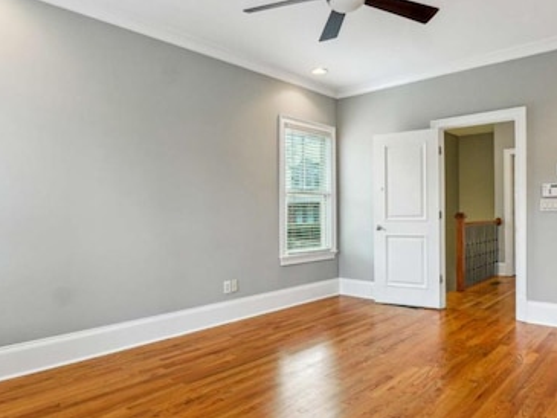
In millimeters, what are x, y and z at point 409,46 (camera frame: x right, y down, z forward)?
(1314, -1621, 4299)

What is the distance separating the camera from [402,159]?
5109 millimetres

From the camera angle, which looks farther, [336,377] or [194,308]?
[194,308]

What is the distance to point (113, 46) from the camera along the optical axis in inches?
141

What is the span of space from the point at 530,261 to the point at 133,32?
4.33 meters

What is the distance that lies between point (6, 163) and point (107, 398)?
69.2 inches

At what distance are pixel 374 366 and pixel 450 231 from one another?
3852 mm

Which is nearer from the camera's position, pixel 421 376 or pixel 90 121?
pixel 421 376

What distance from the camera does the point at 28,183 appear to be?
120 inches

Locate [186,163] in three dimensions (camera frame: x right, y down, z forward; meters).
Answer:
(-0.88, -0.42, 4.04)

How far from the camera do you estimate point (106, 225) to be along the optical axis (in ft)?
11.3

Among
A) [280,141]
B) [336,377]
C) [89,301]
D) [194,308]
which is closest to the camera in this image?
[336,377]

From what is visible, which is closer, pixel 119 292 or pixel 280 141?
pixel 119 292

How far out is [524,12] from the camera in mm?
3597

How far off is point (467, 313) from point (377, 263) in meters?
1.17

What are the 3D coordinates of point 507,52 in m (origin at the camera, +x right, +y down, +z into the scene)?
(2.34, -1.59, 4.39)

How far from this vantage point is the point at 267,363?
3.10m

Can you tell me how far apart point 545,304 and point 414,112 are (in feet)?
8.41

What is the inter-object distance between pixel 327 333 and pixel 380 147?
8.27ft

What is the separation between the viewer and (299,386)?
8.74 feet

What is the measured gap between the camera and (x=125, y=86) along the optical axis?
3.63m

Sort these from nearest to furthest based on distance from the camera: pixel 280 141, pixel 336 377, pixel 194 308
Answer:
pixel 336 377 → pixel 194 308 → pixel 280 141

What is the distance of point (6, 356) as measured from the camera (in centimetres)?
288
